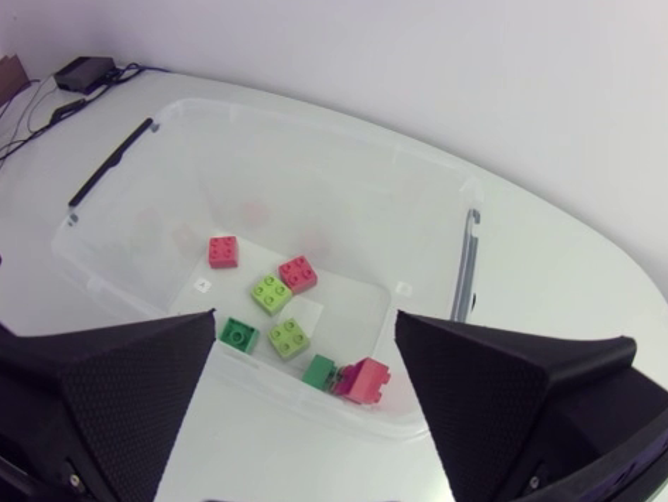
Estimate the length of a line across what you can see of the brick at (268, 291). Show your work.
Real span ≈ 3.8 cm
Opposite edges: (258, 281), (283, 306)
Apparent span = √((283 - 258)² + (306 - 281)²) = 35 px
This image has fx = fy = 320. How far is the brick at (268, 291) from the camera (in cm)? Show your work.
Distance from the camera = focal length · real span / apparent span = 320 · 3.8 / 35 = 34.7 cm
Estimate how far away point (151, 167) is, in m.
0.264
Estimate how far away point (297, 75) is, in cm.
53.3
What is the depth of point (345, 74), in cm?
48.7
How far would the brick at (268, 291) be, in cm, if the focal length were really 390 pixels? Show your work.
Distance from the camera = focal length · real span / apparent span = 390 · 3.8 / 35 = 42.3 cm
